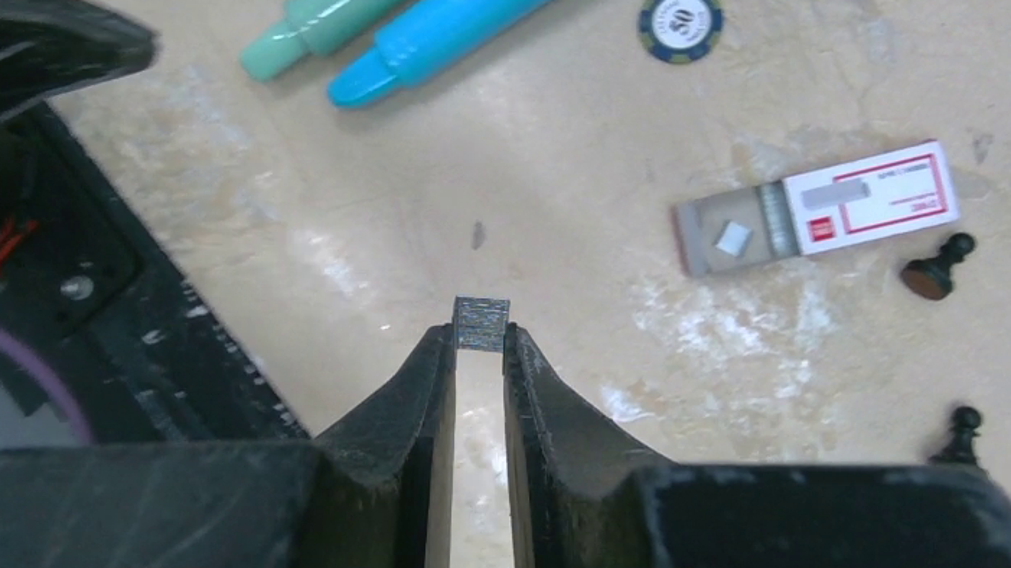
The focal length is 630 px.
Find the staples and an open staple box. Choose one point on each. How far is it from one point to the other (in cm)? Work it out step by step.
Staples: at (482, 319), depth: about 15.0 cm
Open staple box: at (815, 205), depth: about 28.2 cm
Offset in the image plane: about 15.5 cm
Depth offset = 28.2 - 15.0 = 13.2 cm
Total distance = sqrt(offset in the image plane^2 + depth offset^2) = sqrt(15.5^2 + 13.2^2) = 20.4 cm
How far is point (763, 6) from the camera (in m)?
0.30
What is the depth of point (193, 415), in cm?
34.7
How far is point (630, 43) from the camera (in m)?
0.31
